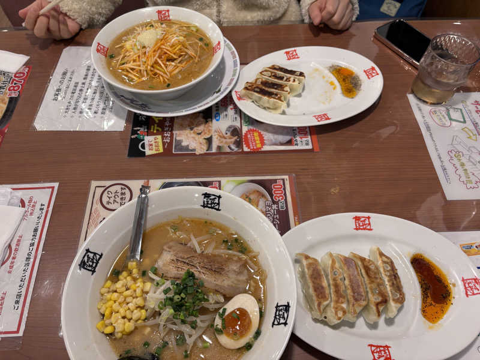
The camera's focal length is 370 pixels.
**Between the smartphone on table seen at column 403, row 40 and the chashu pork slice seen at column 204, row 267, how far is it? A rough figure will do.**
53 cm.

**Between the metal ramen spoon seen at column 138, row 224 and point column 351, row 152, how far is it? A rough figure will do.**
32 cm.

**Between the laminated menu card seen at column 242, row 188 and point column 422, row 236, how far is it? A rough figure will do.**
23 cm.

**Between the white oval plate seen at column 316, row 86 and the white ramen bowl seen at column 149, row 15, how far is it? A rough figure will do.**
30 cm.

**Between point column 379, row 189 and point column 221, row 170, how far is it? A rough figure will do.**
22 cm.

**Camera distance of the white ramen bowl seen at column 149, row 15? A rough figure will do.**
61 cm.

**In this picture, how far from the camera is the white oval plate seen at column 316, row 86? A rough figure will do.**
61 cm.

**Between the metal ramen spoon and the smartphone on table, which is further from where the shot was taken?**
The smartphone on table.

